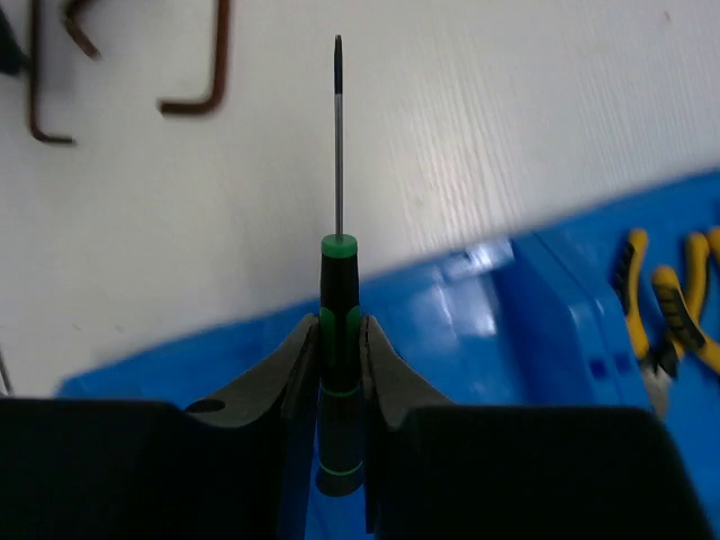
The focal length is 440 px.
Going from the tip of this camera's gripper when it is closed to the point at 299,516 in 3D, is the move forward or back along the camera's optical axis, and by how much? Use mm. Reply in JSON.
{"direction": "back", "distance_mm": 57}

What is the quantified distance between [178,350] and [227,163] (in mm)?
134

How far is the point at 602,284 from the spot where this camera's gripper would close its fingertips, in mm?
131

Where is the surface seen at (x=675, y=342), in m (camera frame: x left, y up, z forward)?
(-0.208, -0.043, 0.288)

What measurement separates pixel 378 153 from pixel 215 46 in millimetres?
138

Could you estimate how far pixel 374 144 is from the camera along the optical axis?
305 millimetres

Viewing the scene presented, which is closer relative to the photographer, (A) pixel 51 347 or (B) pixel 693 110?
(B) pixel 693 110

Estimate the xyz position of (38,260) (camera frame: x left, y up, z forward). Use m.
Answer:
(0.245, 0.012, 0.332)

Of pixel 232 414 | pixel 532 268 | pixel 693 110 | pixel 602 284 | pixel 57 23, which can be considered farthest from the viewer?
pixel 57 23

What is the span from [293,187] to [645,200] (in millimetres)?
224

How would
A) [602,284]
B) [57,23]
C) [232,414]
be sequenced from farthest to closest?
[57,23], [602,284], [232,414]

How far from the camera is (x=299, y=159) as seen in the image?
1.017 ft

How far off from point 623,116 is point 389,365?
0.287 metres

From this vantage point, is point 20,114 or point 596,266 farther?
point 20,114

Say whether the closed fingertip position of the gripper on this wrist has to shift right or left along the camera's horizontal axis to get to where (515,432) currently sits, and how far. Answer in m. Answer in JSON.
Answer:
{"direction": "right", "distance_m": 0.018}

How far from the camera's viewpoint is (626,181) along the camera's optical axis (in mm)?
295

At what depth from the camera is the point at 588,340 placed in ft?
0.654

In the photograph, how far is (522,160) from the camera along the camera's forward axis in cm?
29.9

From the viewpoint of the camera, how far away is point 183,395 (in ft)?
1.078

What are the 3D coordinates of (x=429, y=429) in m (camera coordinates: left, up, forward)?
(-0.005, -0.011, 0.033)

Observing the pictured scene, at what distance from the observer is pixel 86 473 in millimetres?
31

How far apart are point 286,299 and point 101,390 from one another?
0.131 metres

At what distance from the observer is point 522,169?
29.9cm

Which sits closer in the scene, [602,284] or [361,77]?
[602,284]

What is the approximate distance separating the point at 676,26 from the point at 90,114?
0.409 metres

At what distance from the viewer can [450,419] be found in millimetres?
33

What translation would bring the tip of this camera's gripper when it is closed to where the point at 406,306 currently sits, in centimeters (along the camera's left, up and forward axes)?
(-3.9, -0.4, 16.2)
